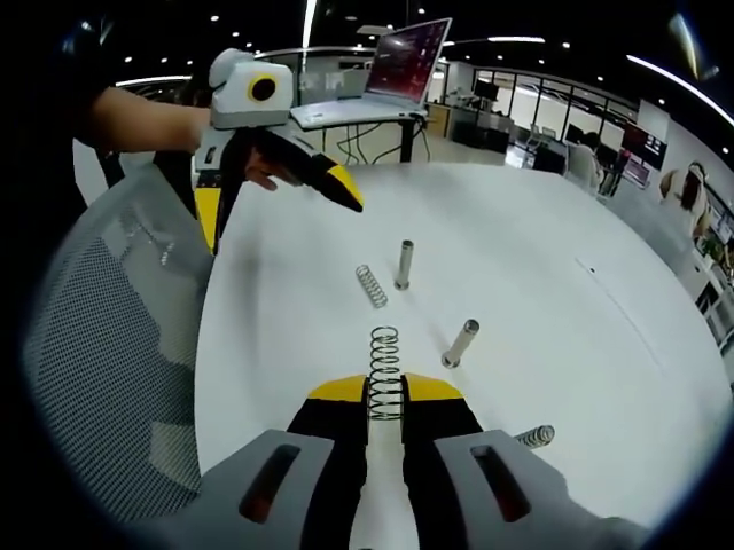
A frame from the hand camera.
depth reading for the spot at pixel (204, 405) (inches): 5.7
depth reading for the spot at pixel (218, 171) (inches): 5.8
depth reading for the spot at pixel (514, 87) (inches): 155.5
